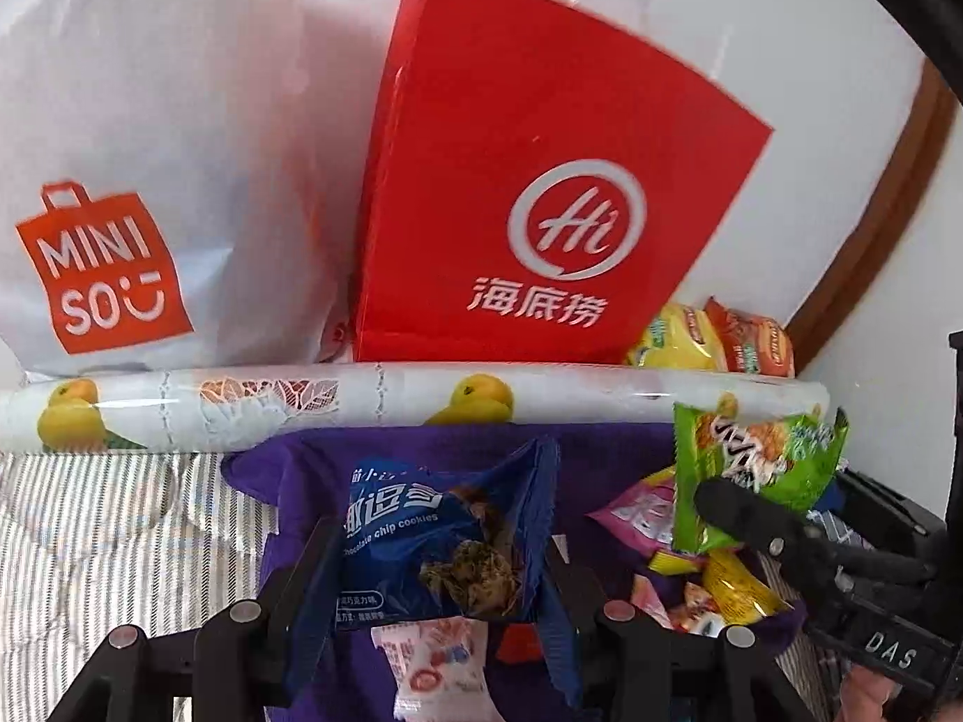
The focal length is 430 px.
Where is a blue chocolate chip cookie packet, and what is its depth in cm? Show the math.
Position in the image: (431, 544)
Endpoints: (344, 538), (550, 528)
Size in the image = sqrt((550 - 344)**2 + (538 - 528)**2) = 206 px
Physical size ~ 5.4 cm
Depth = focal length * physical size / size in the image = 430 * 5.4 / 206 = 11.3 cm
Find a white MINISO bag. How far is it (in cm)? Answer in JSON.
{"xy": [125, 188], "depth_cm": 12.4}
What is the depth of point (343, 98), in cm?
22.1
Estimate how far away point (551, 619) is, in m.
0.085
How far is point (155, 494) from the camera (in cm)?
22.3
